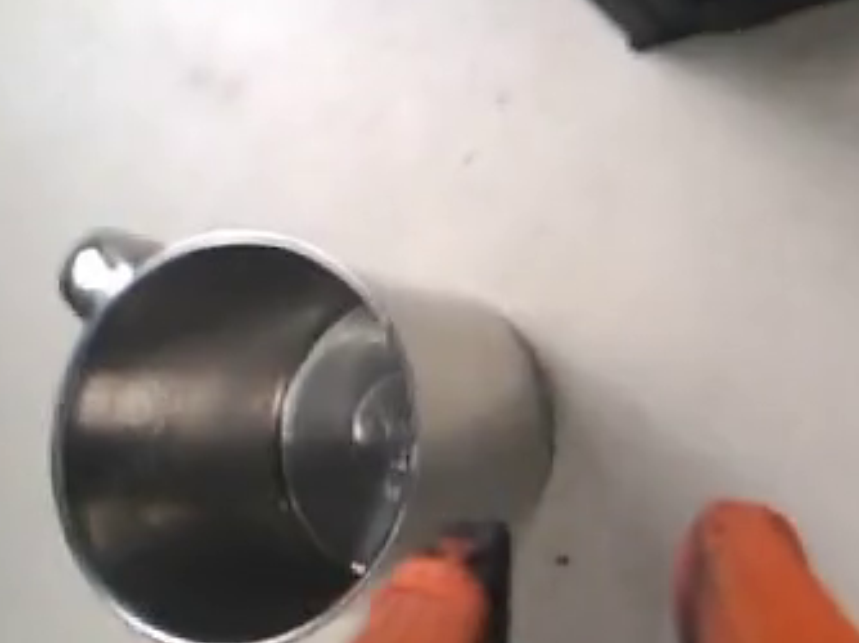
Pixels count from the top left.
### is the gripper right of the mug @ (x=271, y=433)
Yes.

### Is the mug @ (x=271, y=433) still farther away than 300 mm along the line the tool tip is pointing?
No.

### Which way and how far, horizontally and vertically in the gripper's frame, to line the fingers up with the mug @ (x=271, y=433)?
Left: 84 mm, down: 78 mm.

